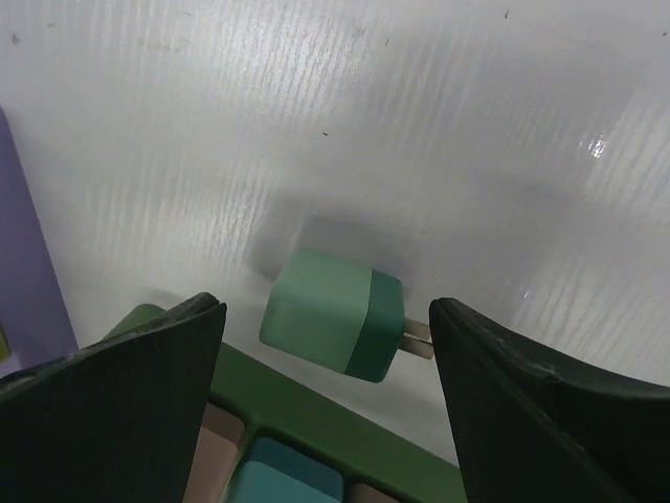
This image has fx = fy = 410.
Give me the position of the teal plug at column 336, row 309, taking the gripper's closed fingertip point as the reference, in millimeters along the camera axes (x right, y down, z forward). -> 4, 1, -16
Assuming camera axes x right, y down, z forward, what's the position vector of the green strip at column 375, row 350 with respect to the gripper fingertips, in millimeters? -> 17, 15, -15
